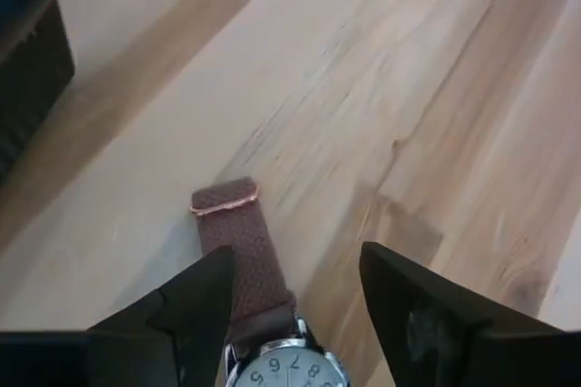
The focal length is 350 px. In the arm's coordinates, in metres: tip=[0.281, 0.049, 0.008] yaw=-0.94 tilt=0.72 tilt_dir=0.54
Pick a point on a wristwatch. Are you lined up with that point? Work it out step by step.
Wristwatch: at (251, 282)
Going straight down, the gripper lands at: (292, 268)
Error right in the picture ~ -0.016 m
Error up in the picture ~ -0.007 m
Picture right, in the arm's axes = (cos(yaw), sin(yaw)) = (cos(-0.94), sin(-0.94)) = (0.590, -0.808)
Picture up, in the arm's axes = (-sin(yaw), cos(yaw)) = (0.808, 0.590)
Move = error right * picture right + error up * picture up = -0.016 * (0.590, -0.808) + (-0.007) * (0.808, 0.590) = (-0.015, 0.009) m
Goal = tip + move = (0.281, 0.049) + (-0.015, 0.009) = (0.266, 0.058) m
Length of the move = sqrt((-0.015)**2 + 0.009**2) = 0.017 m
Lined up (within 0.02 m)? 0.017 < 0.02, so yes
